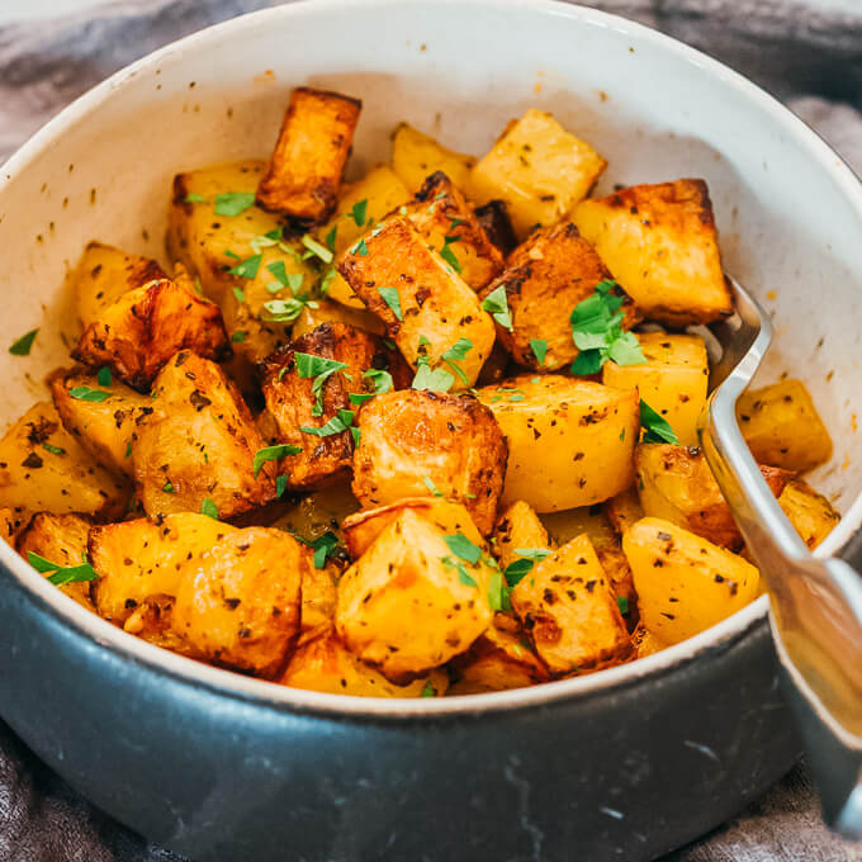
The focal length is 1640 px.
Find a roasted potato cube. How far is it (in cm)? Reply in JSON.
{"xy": [413, 598], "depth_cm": 23.1}
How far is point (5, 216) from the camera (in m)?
0.289
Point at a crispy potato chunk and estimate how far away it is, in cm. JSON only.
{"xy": [418, 298], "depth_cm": 27.8}
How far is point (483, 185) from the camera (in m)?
0.316
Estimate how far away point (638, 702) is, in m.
0.222
